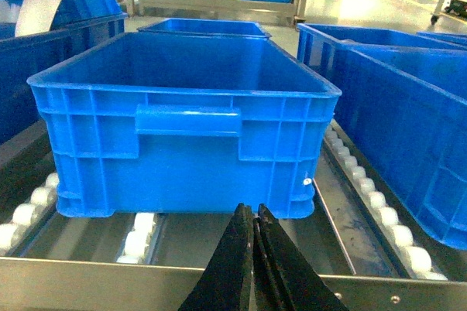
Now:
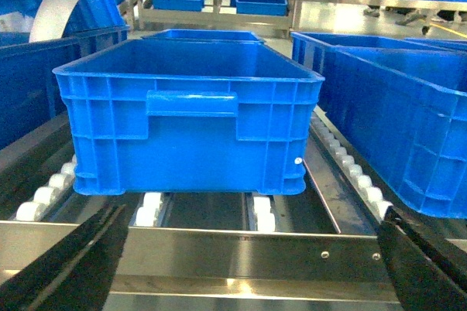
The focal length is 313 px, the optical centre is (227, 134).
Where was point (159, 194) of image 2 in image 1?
[151, 215]
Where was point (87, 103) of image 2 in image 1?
[67, 118]
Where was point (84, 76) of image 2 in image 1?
[63, 89]
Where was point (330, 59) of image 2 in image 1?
[340, 58]
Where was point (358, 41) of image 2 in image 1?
[369, 35]
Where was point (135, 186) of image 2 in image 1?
[124, 207]
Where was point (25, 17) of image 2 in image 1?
[12, 6]
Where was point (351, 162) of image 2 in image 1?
[363, 175]
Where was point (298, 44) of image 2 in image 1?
[305, 37]
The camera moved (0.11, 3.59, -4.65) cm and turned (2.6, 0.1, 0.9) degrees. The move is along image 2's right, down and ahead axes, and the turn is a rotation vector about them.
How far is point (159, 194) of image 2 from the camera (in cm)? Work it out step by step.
In image 1: (151, 215)
Lens distortion: small
With the camera's turn undone = (151, 215) rotated by (-2.6, -0.1, -0.9) degrees = (151, 232)
Parallax in y = 232 - 194 = 38 px
Pixels from centre = 232 - 134 = 98 px
Depth = (focal length · move down - pixels from centre · move ahead) / parallax = (313 · 3.59 - 98 · (-4.65)) / 38 = (1123.67 - (-455.7)) / 38 = 1579.37 / 38 = 41.6 cm
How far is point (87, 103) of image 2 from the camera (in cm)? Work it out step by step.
In image 1: (67, 118)
Lens distortion: small
With the camera's turn undone = (67, 118) rotated by (-2.6, -0.1, -0.9) degrees = (66, 135)
Parallax in y = 135 - 103 = 32 px
Pixels from centre = 135 - 134 = 1 px
Depth = (focal length · move down - pixels from centre · move ahead) / parallax = (313 · 3.59 - 1 · (-4.65)) / 32 = (1123.67 - (-4.65)) / 32 = 1128.32 / 32 = 35.3 cm
